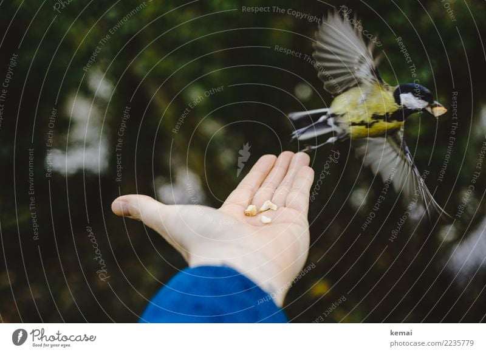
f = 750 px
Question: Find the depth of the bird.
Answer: 578mm.

